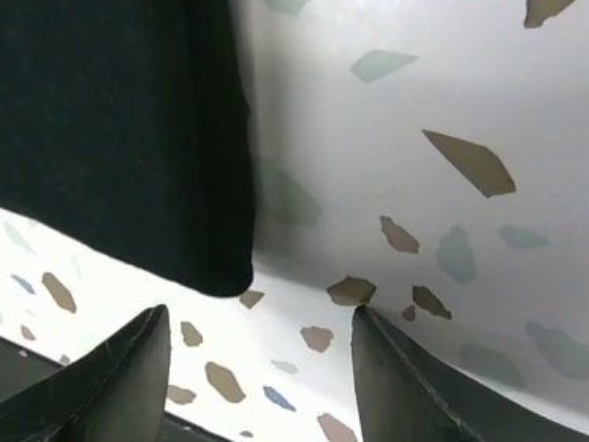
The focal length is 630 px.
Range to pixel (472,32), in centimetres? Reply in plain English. Looking through the camera, pixel (472,32) is about 9.9cm away.
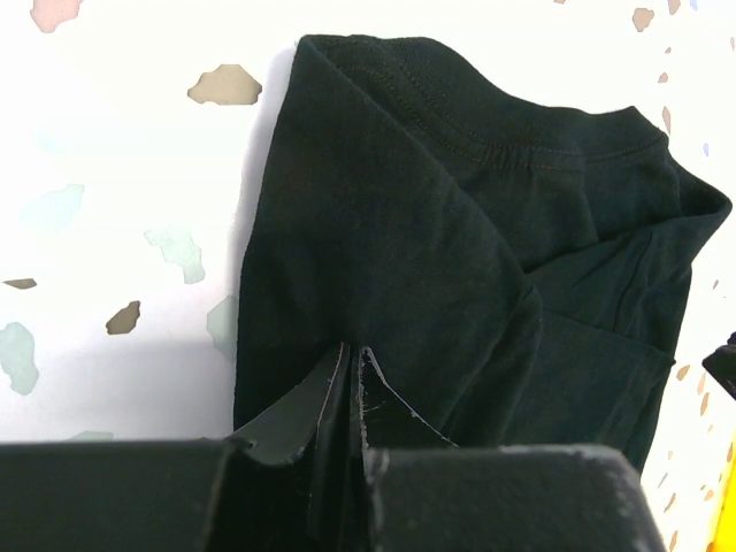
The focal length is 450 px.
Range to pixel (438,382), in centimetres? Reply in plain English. Looking through the camera, pixel (438,382) is about 17.1cm away.
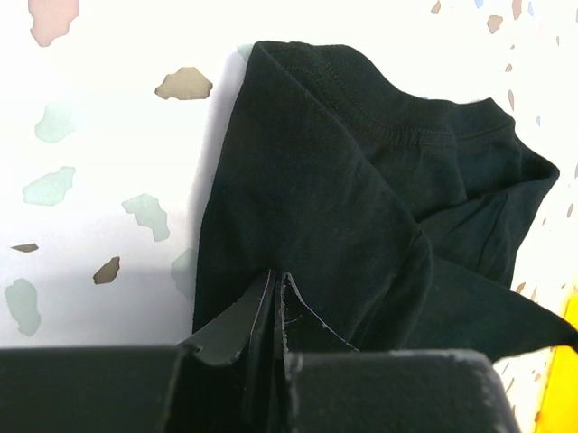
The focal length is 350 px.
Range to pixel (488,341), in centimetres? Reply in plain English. Looking through the camera, pixel (488,341) is about 24.1cm away.
